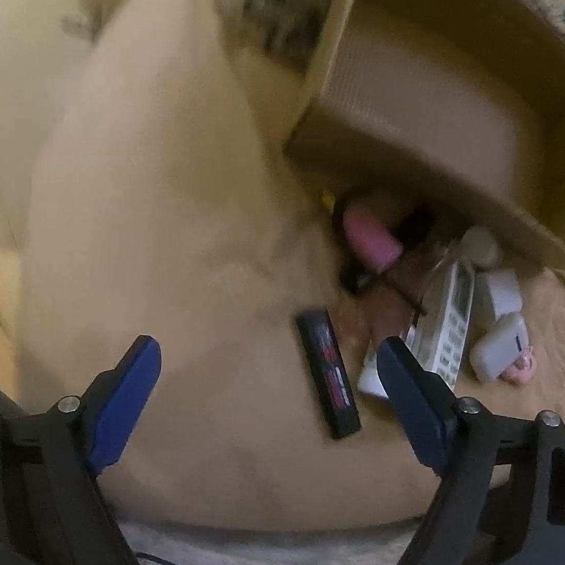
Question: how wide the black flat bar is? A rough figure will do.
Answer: ~2cm.

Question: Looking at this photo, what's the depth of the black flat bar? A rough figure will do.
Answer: ~17cm.

